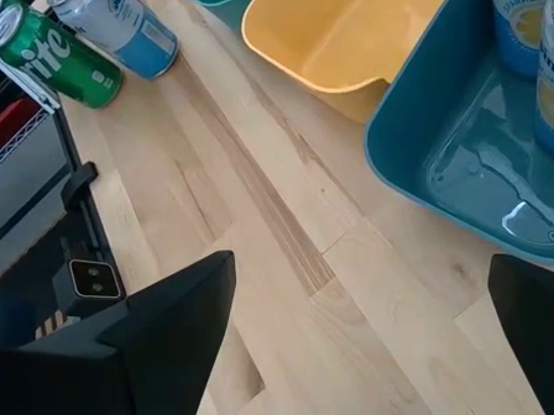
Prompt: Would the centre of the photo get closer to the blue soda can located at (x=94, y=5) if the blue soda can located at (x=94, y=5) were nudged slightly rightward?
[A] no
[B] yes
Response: [B] yes

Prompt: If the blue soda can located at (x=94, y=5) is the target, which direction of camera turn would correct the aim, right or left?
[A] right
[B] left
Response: [B] left

